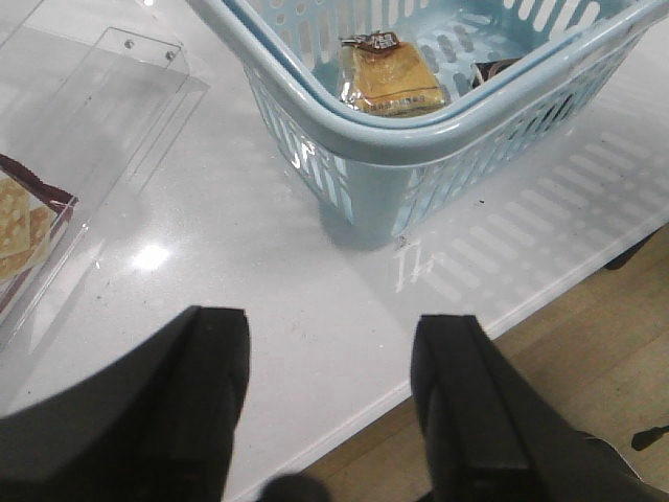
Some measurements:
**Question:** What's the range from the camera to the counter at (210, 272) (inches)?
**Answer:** 15.9 in

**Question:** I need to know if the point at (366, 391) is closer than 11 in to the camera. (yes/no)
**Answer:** No

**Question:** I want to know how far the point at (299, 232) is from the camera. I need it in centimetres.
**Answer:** 41.8 cm

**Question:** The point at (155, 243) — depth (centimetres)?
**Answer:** 41.8 cm

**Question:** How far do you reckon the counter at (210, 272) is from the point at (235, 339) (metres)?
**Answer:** 0.309 m

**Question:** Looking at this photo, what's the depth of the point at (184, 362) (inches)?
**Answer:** 3.8 in

